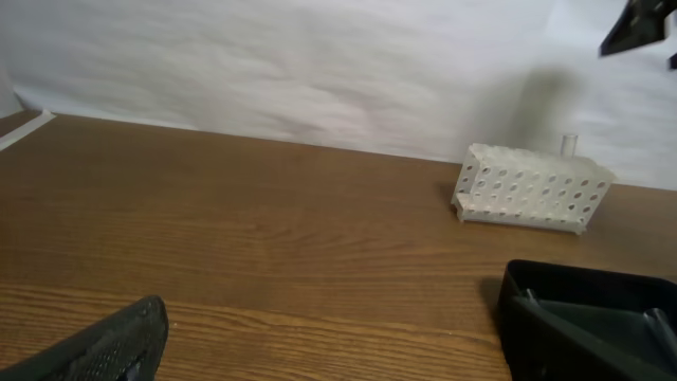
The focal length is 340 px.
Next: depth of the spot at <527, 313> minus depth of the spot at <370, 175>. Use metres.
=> -0.479
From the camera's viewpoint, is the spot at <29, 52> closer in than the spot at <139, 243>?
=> No.
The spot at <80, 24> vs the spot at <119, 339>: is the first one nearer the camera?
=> No.
